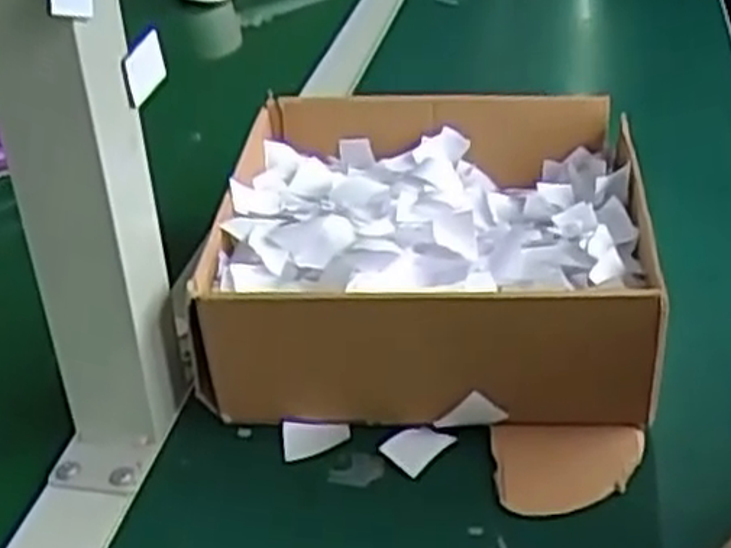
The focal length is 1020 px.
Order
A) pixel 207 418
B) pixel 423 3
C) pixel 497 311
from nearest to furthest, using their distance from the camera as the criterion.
pixel 497 311 → pixel 207 418 → pixel 423 3

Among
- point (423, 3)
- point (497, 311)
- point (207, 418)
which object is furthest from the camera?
point (423, 3)

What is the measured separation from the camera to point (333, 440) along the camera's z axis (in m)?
0.45

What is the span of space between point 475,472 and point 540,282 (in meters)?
0.09

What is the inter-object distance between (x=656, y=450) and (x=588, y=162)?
0.603 feet

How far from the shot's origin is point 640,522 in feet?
1.37

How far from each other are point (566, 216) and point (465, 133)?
4.45 inches

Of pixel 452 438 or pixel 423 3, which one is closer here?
pixel 452 438

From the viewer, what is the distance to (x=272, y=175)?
548mm

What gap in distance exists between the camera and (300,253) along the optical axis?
469 millimetres

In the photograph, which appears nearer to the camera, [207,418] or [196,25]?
[207,418]

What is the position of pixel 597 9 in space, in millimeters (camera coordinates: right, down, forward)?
(228, -260, 996)

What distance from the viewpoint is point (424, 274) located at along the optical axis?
46.8 centimetres

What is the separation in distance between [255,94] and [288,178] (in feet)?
2.04

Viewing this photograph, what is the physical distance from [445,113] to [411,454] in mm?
227

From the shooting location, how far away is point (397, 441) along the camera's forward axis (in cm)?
44.6

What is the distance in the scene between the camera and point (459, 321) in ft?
1.39

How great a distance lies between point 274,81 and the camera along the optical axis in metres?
1.15

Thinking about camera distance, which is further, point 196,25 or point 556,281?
point 196,25

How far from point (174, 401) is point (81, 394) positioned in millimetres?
44

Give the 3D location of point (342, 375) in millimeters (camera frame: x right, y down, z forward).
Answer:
(-10, 44, 447)

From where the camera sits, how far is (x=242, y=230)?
1.573 feet

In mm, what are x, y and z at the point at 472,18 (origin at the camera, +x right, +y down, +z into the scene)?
(106, -253, 1003)
